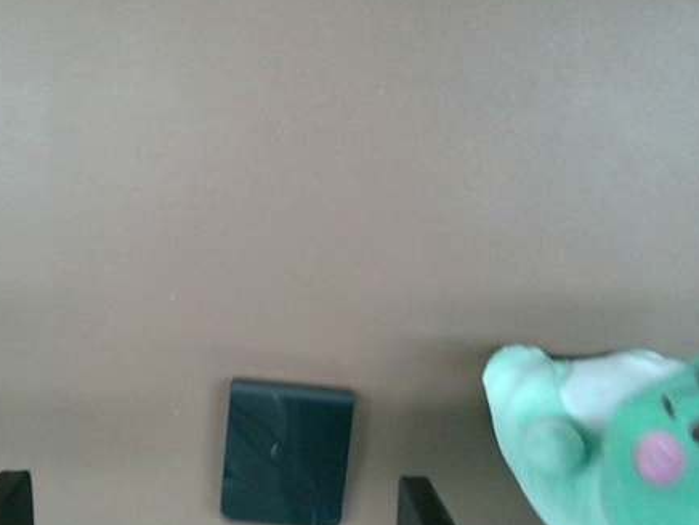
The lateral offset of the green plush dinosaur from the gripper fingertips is 14.7cm to the right.
